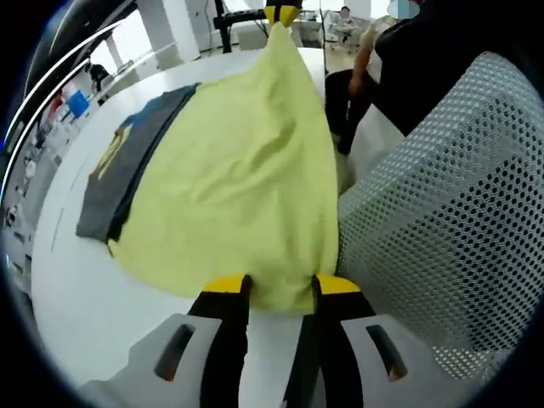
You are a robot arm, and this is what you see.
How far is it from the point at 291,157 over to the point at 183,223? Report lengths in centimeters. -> 12.0cm
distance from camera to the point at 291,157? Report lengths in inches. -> 6.8in
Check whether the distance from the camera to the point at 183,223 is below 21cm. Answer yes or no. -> Yes
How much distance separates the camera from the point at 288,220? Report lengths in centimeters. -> 14.3cm
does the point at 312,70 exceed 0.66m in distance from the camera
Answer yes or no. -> No
